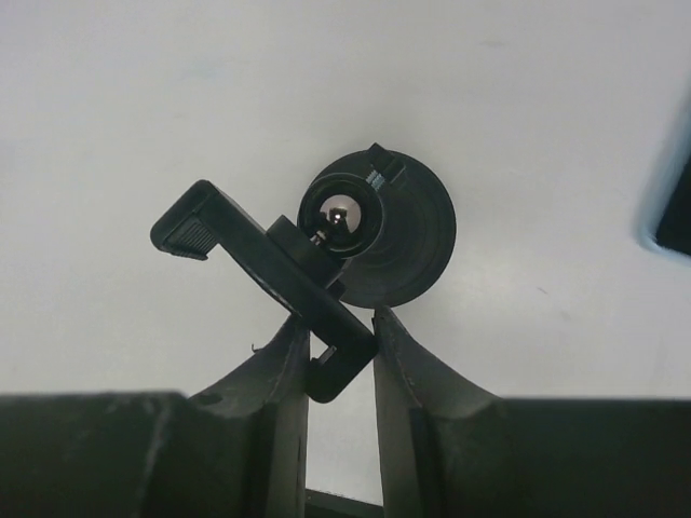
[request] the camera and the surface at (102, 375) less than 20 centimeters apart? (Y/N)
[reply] N
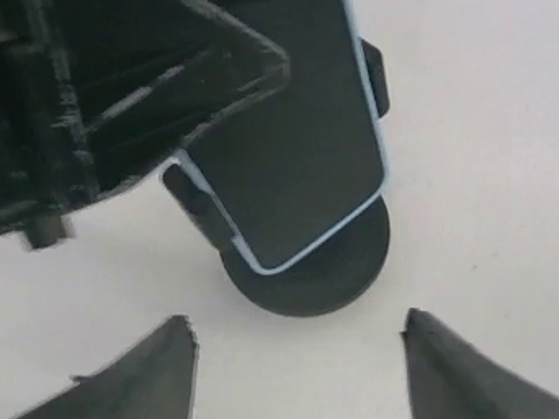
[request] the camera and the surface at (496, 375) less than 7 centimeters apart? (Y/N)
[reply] N
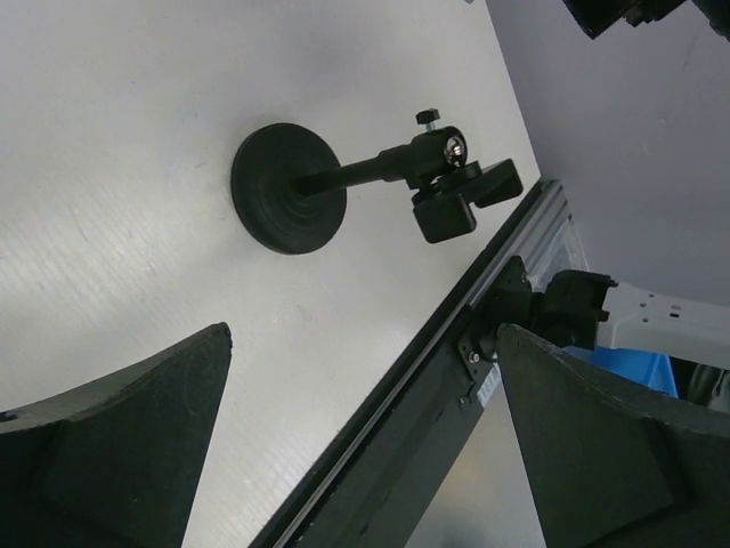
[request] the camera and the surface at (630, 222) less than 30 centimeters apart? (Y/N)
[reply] N
